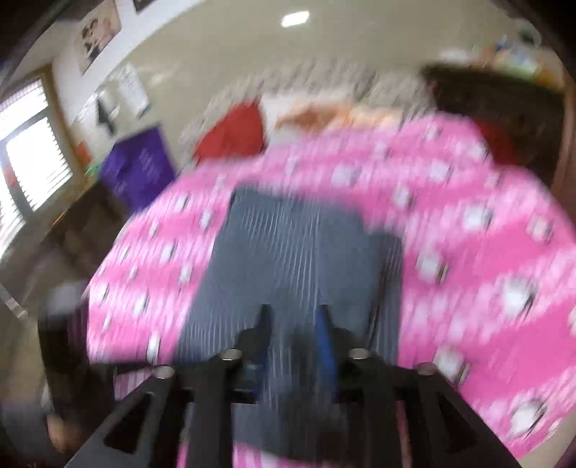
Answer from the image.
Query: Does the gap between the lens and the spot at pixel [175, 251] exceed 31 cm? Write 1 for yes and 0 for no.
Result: 1
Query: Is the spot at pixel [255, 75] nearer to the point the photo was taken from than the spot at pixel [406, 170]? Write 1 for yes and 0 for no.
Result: 0
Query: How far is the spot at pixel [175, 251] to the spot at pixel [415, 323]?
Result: 43.4 cm.
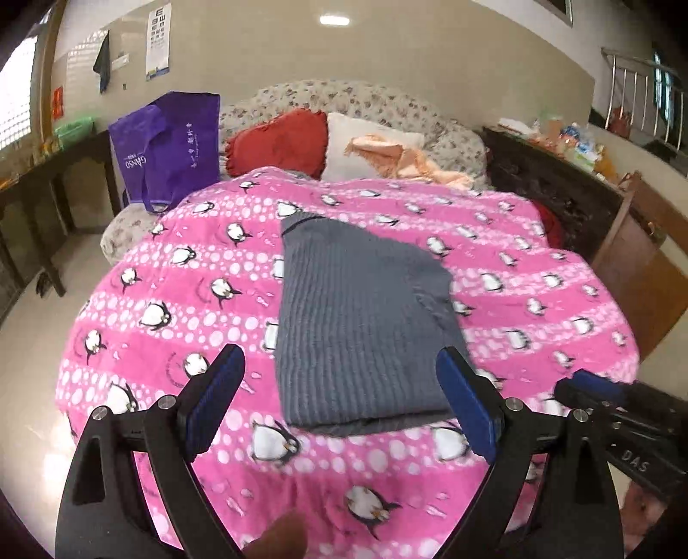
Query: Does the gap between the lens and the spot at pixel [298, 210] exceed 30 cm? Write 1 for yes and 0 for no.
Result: 1
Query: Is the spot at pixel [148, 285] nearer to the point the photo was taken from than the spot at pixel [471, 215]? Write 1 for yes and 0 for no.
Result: 1
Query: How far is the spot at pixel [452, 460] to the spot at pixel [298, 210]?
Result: 47.5 cm.
